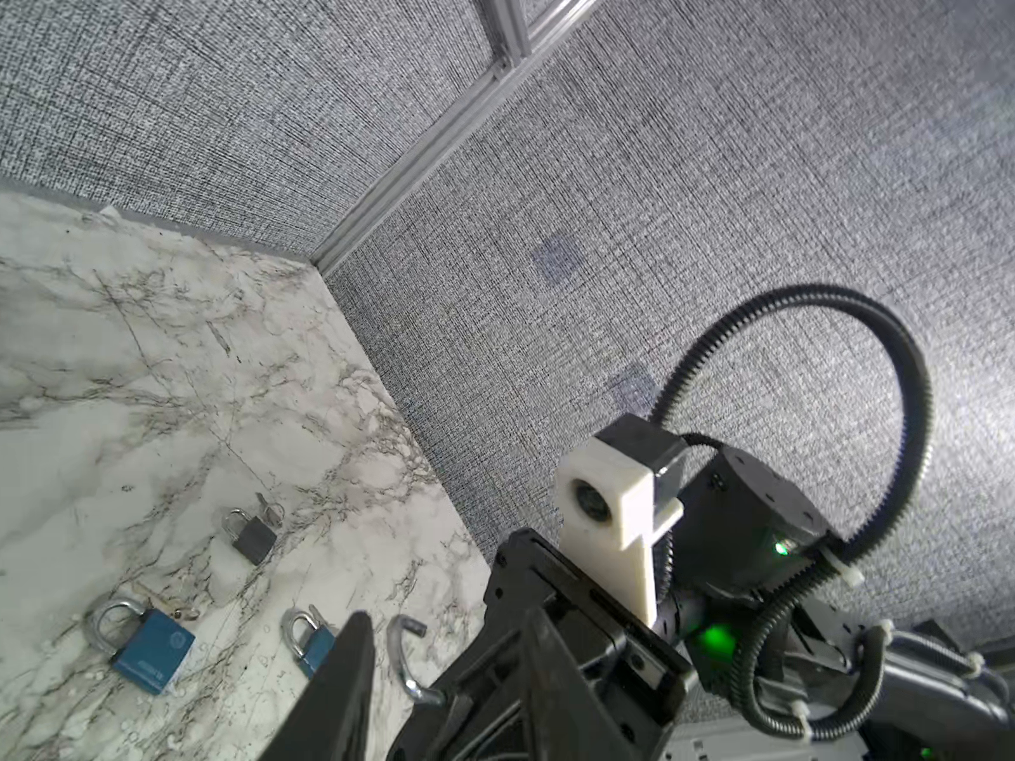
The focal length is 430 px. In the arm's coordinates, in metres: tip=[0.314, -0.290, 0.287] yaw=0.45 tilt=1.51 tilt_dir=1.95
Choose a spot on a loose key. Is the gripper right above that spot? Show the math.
Loose key: pixel (177, 611)
Spot straight below the gripper: below the image
Offset right in the image ≈ 0.027 m
Offset up in the image ≈ 0.131 m
Image right, in the arm's axes = (cos(yaw), sin(yaw)) = (cos(0.45), sin(0.45)) = (0.900, 0.435)
Image up, in the arm's axes = (-sin(yaw), cos(yaw)) = (-0.435, 0.900)
Move = offset right · image right + offset up · image up = 0.027 · (0.900, 0.435) + 0.131 · (-0.435, 0.900) = (-0.033, 0.130) m
Goal = tip + move = (0.314, -0.290) + (-0.033, 0.130) = (0.281, -0.160) m
Length of the move = √((-0.033)² + 0.130²) = 0.134 m
Lined up (within 0.02 m)? 0.134 ≥ 0.02, so no
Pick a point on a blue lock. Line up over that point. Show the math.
Blue lock: pixel (151, 649)
Spot straight below the gripper: below the image
Offset right in the image ≈ 0.021 m
Offset up in the image ≈ 0.100 m
Image right, in the arm's axes = (cos(yaw), sin(yaw)) = (cos(0.45), sin(0.45)) = (0.900, 0.435)
Image up, in the arm's axes = (-sin(yaw), cos(yaw)) = (-0.435, 0.900)
Move = offset right · image right + offset up · image up = 0.021 · (0.900, 0.435) + 0.100 · (-0.435, 0.900) = (-0.025, 0.099) m
Goal = tip + move = (0.314, -0.290) + (-0.025, 0.099) = (0.289, -0.191) m
Length of the move = √((-0.025)² + 0.099²) = 0.102 m
Lined up before the move (within 0.02 m)? 0.102 ≥ 0.02, so no
